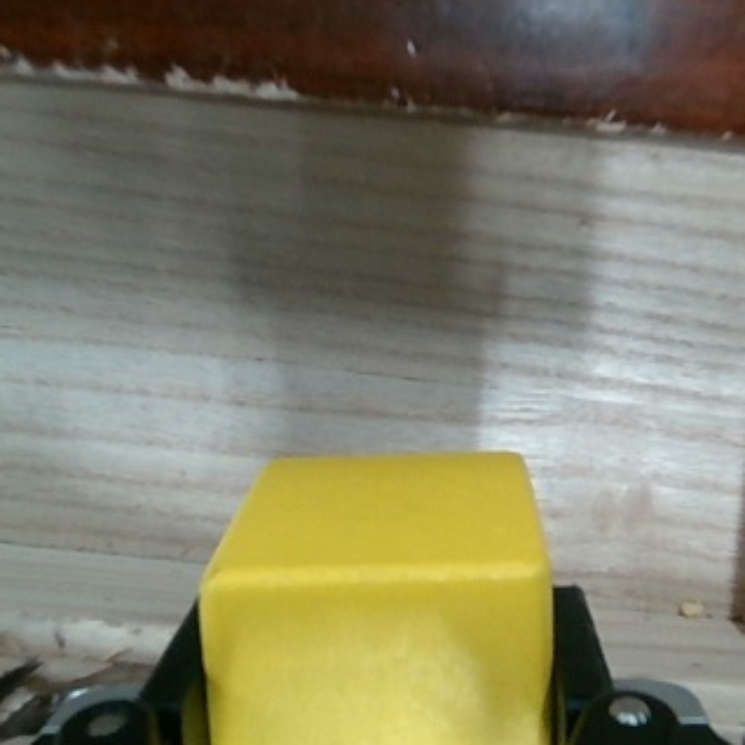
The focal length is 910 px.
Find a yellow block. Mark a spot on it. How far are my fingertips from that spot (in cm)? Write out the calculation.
Where the fingertips would meet: at (391, 631), depth: about 16.4 cm
Yellow block: at (376, 591), depth: about 12.6 cm
Ahead = object depth - fingertip depth = 12.6 - 16.4 = -3.8 cm
Right of the fingertips: about 0.0 cm
Down from the fingertips: about -1.9 cm
Straight-line distance = sqrt(ahead^2 + right^2 + down^2) = sqrt((-3.8)^2 + 0.0^2 + (-1.9)^2) = 4.2 cm
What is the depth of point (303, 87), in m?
0.147
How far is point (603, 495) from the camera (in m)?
0.242
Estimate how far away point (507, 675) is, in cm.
12.8
